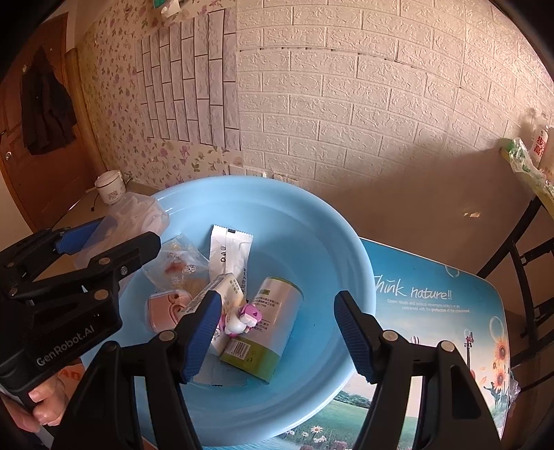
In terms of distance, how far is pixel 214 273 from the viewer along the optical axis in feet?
0.71

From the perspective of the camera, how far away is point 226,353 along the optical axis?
14.9cm

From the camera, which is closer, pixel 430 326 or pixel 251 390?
pixel 251 390

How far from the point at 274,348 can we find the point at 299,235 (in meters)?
0.12

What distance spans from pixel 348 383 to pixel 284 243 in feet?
0.56

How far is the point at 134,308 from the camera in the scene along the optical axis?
0.18 meters

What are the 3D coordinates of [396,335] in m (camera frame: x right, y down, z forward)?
(0.049, 0.040, 0.071)

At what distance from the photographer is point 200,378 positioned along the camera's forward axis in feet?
0.50

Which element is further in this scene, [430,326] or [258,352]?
[430,326]

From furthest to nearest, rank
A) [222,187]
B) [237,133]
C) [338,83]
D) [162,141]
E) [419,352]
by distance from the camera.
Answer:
1. [162,141]
2. [237,133]
3. [338,83]
4. [222,187]
5. [419,352]

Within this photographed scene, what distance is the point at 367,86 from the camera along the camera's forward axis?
17.41 inches

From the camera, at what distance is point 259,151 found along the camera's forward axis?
2.467 feet

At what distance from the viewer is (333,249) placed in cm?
18.6

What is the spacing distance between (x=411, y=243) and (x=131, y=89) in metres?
1.57

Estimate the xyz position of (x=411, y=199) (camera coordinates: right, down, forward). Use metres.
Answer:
(0.452, -0.129, 0.606)

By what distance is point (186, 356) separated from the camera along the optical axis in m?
0.07

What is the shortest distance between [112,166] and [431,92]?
216.3 cm

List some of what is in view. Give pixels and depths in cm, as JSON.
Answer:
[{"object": "blue basin", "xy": [346, 249], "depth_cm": 17.1}, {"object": "can", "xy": [268, 322], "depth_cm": 16.8}]
